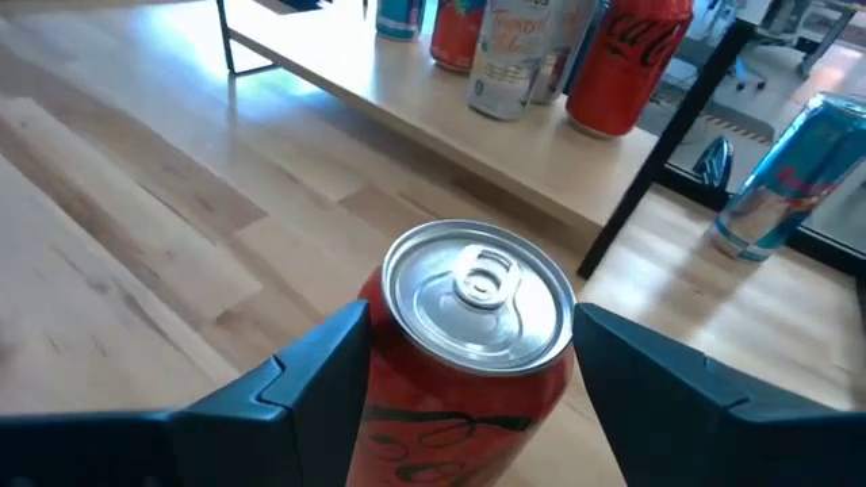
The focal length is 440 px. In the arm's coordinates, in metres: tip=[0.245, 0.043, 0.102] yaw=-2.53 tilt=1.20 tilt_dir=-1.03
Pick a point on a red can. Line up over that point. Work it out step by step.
Red can: pixel (467, 355)
Spot straight below the gripper: (483, 319)
Offset right in the picture ≈ -0.006 m
Offset up in the picture ≈ -0.013 m
Picture right, in the arm's axes = (cos(yaw), sin(yaw)) = (cos(-2.53), sin(-2.53)) = (-0.819, -0.574)
Picture up, in the arm's axes = (-sin(yaw), cos(yaw)) = (0.574, -0.819)
Move = offset right × picture right + offset up × picture up = -0.006 × (-0.819, -0.574) + (-0.013) × (0.574, -0.819) = (-0.003, 0.014) m
Goal = tip + move = (0.245, 0.043) + (-0.003, 0.014) = (0.242, 0.057) m
Length of the move = √((-0.003)² + 0.014²) = 0.014 m
Lined up before the move (within 0.02 m)? 0.014 < 0.02, so yes
